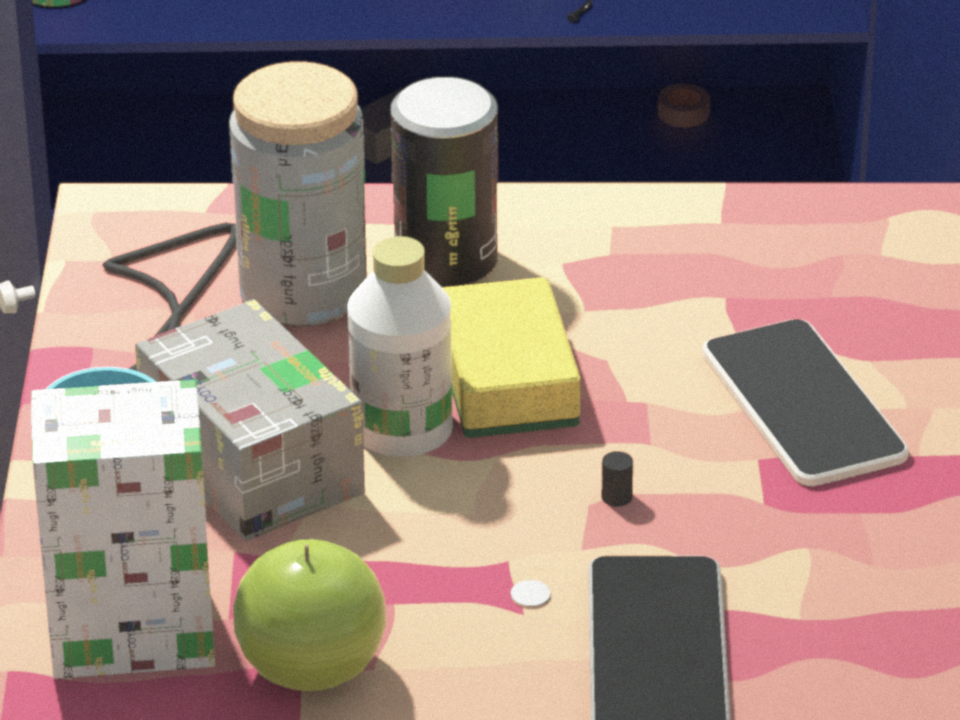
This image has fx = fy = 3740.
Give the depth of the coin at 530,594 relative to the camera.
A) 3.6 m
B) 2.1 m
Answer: B)
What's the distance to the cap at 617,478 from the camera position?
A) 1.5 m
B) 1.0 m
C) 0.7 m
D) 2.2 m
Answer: D)
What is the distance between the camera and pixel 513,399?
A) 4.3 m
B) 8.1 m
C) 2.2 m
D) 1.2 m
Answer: C)
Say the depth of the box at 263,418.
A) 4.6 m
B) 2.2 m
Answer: B)
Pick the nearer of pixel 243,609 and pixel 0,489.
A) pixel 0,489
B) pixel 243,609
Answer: B)
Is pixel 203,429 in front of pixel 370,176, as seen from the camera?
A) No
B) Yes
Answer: B)
